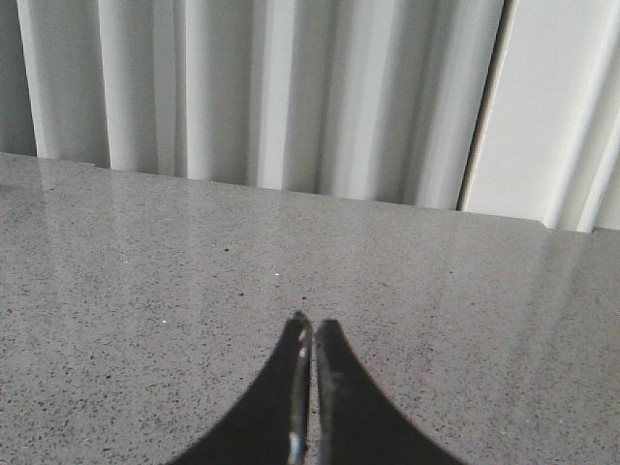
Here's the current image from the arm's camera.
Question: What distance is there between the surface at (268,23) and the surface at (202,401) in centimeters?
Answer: 49.8 centimetres.

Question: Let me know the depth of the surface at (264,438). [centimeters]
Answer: 6.7 centimetres.

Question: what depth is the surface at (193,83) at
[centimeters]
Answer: 67.3 centimetres.

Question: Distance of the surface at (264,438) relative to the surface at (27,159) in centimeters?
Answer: 80.3 centimetres.

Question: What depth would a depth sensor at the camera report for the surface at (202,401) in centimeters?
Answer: 32.9 centimetres.

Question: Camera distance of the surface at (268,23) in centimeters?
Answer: 63.9 centimetres.

